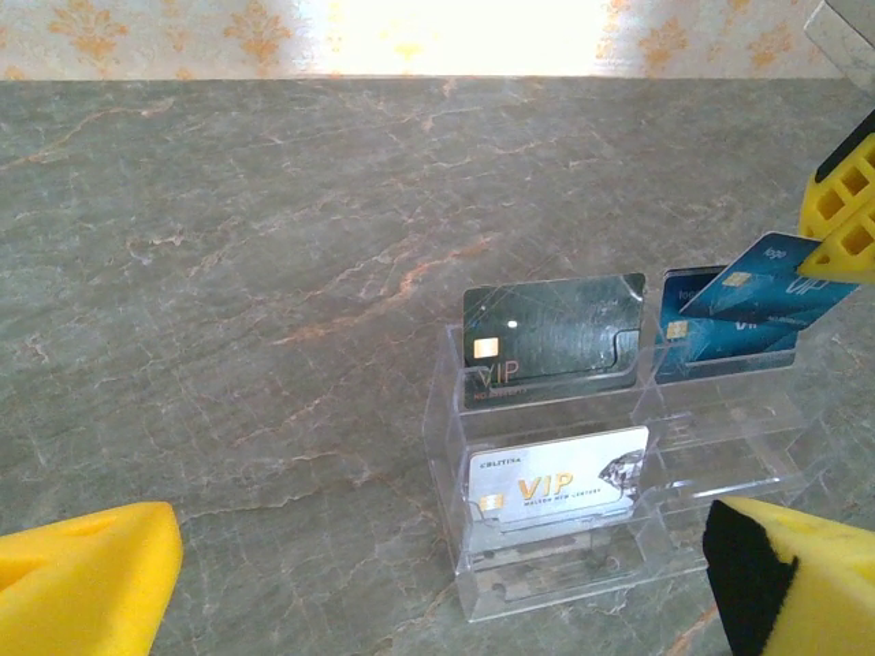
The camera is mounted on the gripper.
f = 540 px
**Moving forward 13 in along where it's aimed, does the hand stay short of the blue-grey credit card at pixel (x=760, y=290)?**
No

**Work out how far left or right the blue-grey credit card at pixel (x=760, y=290) is from the claw. [inches]**
Around 5.7 in to the right.

